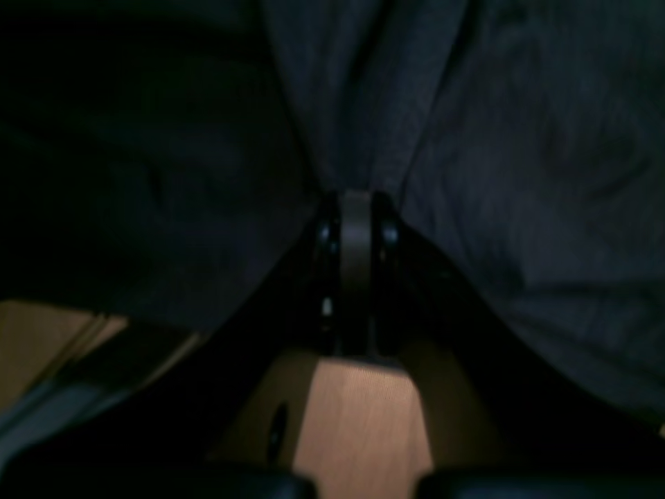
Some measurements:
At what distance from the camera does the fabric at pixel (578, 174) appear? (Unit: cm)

around 16cm

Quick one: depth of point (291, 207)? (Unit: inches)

around 7in

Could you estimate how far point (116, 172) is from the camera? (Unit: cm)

around 19cm

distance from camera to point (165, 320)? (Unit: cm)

around 20cm

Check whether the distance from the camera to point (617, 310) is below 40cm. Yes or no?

yes

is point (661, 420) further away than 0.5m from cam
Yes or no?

no

